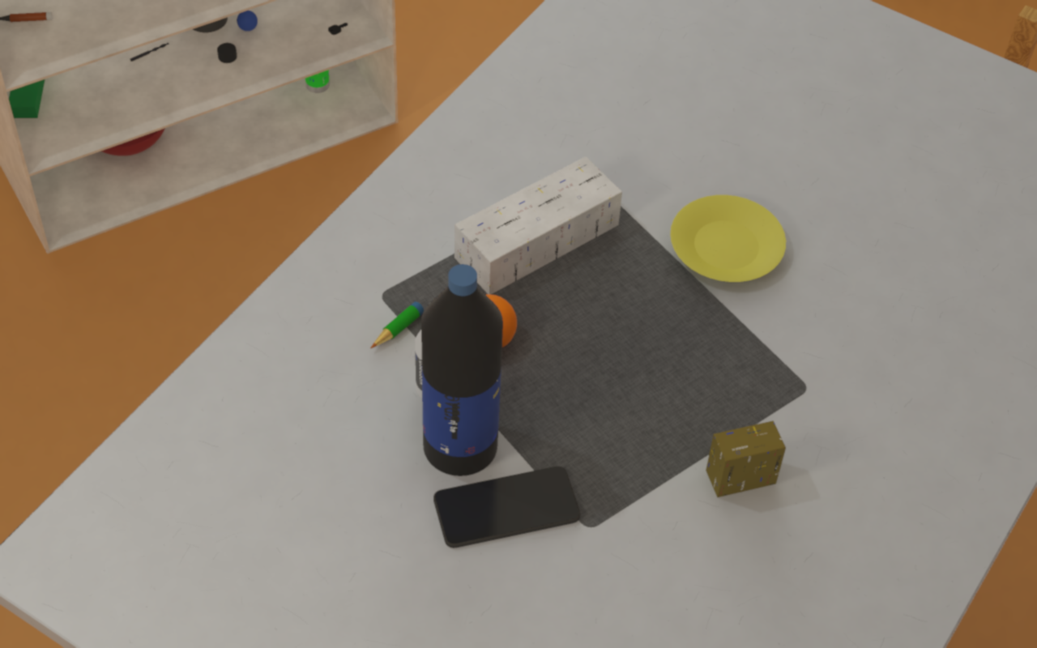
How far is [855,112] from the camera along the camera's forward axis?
2.408 metres

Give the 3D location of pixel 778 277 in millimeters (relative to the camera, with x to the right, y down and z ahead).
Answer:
(334, -60, 2215)

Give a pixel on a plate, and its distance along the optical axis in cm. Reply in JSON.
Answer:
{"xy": [727, 238], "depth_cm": 224.7}

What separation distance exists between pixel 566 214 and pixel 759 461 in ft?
1.390

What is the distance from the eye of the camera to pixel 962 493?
2.018 m

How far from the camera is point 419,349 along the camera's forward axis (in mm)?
2008

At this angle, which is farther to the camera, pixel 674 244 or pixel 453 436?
pixel 674 244

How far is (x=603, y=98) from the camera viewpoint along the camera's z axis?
2.408 m

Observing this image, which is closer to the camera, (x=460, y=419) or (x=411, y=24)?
(x=460, y=419)

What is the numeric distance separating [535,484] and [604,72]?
708mm

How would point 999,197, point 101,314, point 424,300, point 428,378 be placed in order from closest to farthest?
point 428,378 < point 424,300 < point 999,197 < point 101,314

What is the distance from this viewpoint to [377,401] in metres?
2.071

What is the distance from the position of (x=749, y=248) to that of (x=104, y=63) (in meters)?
1.516

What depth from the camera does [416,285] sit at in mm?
2185

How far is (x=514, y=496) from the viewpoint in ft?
6.508

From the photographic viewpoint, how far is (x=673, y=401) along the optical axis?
208.6cm

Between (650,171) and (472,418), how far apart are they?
1.827ft

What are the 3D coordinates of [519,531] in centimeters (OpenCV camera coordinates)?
(0.1, 23.5, 195.6)
